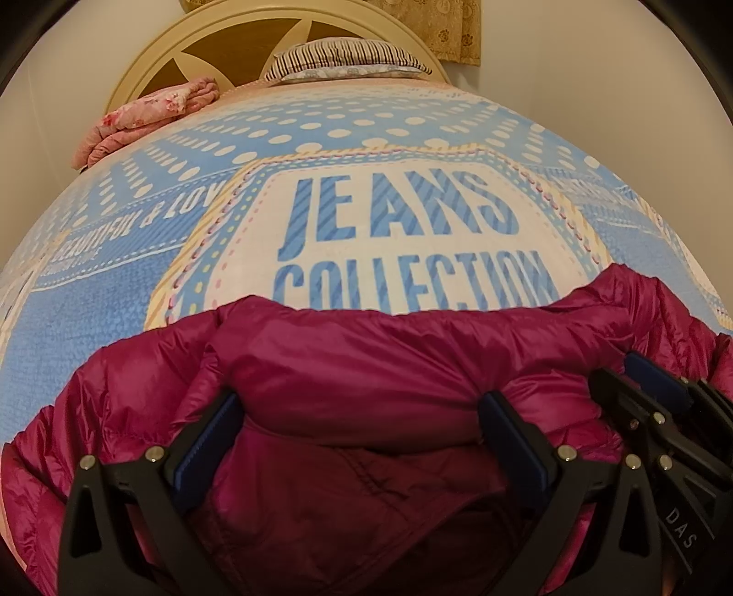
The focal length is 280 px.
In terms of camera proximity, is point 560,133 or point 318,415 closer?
point 318,415

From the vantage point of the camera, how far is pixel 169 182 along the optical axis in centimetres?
24.3

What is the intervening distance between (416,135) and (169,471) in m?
0.365

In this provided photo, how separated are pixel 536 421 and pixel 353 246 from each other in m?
0.128

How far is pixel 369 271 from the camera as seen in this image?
0.474 ft

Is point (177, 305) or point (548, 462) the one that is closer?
point (548, 462)

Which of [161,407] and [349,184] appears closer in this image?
[161,407]

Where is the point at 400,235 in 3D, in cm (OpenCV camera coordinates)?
(2.5, -4.6, 16.1)

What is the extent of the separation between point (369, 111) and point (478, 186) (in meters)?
0.286

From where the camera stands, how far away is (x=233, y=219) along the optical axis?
0.589 ft

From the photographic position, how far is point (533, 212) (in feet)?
0.598

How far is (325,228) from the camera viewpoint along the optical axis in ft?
0.544

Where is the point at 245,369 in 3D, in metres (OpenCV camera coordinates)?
(-0.039, 0.019, 0.090)

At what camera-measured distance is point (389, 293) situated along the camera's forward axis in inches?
5.38

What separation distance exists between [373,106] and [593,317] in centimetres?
47.0

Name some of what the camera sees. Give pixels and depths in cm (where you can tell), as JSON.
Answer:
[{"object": "folded pink floral quilt", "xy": [151, 119]}, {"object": "striped pillow", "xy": [347, 60]}, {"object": "magenta quilted puffer jacket", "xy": [366, 366], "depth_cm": 9.1}, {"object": "cream headboard", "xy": [183, 50]}]

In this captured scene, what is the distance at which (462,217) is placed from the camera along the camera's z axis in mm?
173

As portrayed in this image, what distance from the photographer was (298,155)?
0.246 meters
